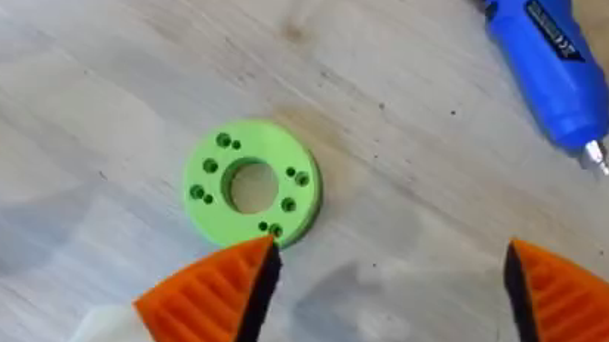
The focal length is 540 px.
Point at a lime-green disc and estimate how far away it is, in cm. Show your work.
Pixel: (251, 140)
Edge pixels: (185, 181), (320, 184)
Size in the image = √((320 - 185)² + (184 - 181)²) = 135 px
Actual size ≈ 8.9 cm
Distance = focal length × actual size / size in the image = 540 × 8.9 / 135 = 35.6 cm
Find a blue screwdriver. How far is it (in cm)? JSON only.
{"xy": [533, 24], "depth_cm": 33.9}
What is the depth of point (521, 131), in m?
0.376
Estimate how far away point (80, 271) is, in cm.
36.9
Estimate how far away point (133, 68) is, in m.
0.377
